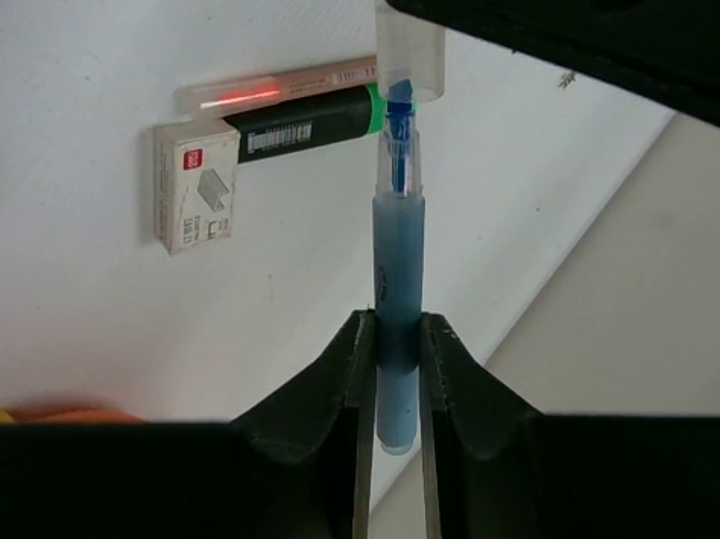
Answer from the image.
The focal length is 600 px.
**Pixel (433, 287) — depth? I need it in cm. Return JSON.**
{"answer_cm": 48}

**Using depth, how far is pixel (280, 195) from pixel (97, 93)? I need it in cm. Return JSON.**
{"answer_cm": 11}

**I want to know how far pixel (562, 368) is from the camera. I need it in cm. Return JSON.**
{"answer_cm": 64}

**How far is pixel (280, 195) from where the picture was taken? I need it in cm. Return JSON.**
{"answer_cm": 30}

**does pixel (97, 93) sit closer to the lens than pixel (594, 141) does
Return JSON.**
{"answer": true}

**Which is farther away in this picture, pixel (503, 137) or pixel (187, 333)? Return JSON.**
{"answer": "pixel (503, 137)"}

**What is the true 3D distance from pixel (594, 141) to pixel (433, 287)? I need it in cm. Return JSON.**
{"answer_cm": 21}

